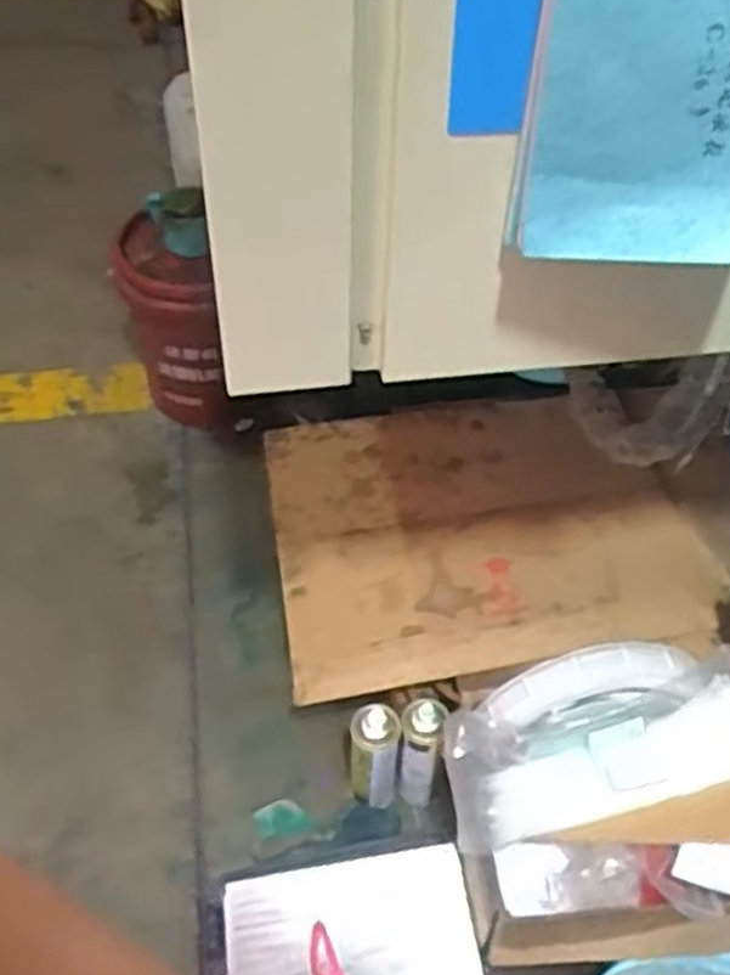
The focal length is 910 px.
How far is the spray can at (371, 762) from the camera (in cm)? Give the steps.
Opposite edges: (375, 703), (375, 808)
Real size ~ 13.9 cm
Size in the image = 808 - 703 = 105 px
Depth = focal length * real size / size in the image = 910 * 13.9 / 105 = 120.5 cm
